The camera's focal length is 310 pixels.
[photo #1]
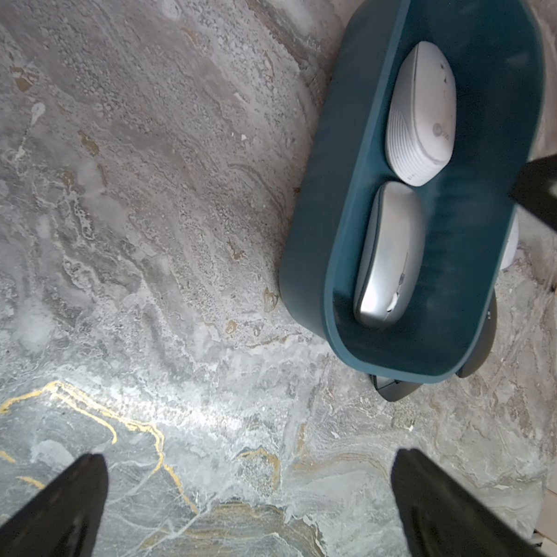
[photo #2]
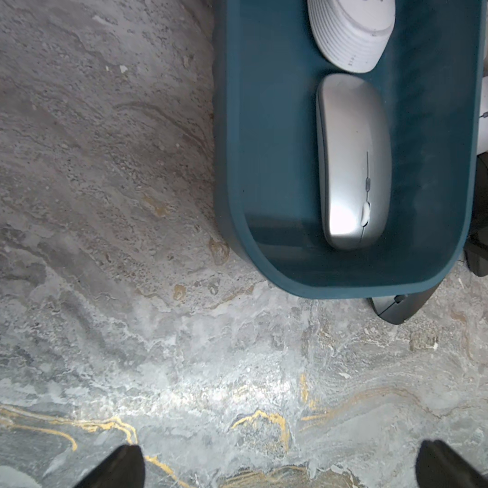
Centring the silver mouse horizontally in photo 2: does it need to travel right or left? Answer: left
